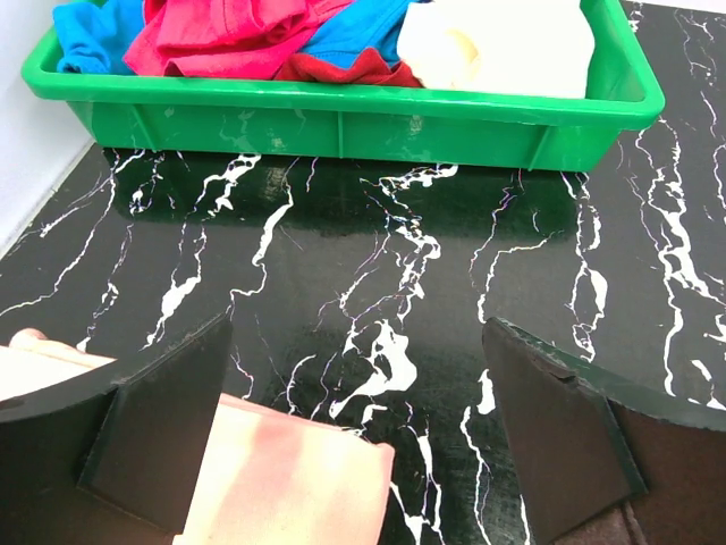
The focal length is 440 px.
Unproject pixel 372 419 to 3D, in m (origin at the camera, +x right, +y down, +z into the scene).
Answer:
(0.004, 0.069, 0.215)

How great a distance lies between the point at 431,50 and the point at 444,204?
0.300 feet

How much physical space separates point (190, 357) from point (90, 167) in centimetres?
25.4

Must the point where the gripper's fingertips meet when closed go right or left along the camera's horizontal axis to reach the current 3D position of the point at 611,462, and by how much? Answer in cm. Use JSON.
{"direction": "right", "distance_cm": 4.6}

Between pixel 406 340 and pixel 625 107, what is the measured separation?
0.179 m

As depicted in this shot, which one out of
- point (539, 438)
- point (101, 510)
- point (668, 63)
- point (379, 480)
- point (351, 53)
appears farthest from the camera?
point (668, 63)

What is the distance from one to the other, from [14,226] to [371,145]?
232 mm

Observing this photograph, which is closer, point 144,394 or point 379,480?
point 144,394

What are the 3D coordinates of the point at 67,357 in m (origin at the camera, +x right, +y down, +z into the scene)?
(-0.141, 0.038, 0.207)

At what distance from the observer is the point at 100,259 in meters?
0.263

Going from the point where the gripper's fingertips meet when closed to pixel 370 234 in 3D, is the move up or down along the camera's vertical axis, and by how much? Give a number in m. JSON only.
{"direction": "up", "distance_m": 0.045}

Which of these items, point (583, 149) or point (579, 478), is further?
point (583, 149)

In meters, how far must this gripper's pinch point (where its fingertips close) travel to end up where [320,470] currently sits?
0.070

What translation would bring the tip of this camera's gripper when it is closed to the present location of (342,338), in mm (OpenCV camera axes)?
(-10, 14, 88)

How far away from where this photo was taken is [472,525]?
0.628 feet

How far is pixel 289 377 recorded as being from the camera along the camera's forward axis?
22.6 cm

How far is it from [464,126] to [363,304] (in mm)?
123

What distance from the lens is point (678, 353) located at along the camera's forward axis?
0.235m

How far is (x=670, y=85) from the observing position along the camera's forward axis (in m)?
0.359

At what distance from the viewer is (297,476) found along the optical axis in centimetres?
17.9

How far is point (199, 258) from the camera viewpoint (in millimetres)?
264

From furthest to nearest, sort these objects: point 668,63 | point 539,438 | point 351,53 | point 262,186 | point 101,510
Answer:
point 668,63, point 262,186, point 351,53, point 539,438, point 101,510

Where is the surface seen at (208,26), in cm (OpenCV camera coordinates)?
(-9.2, -14.7, 25.8)

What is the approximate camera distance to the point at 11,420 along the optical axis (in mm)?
62

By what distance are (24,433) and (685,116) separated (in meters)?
0.432

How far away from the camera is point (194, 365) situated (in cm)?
12.1

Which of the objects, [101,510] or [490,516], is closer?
[101,510]
